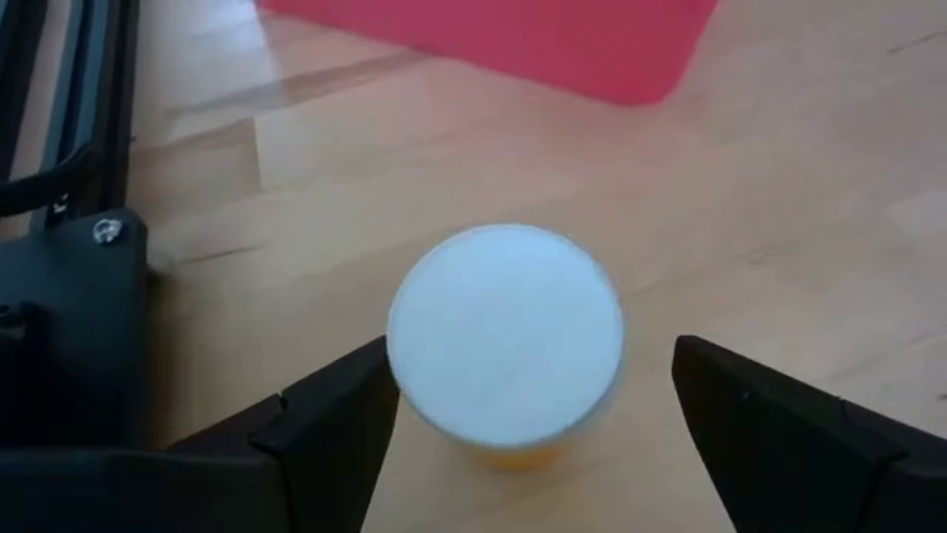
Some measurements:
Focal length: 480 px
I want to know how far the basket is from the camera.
213 mm

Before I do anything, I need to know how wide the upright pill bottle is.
43 mm

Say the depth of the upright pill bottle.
86 mm

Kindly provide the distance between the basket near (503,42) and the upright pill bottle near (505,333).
170 mm

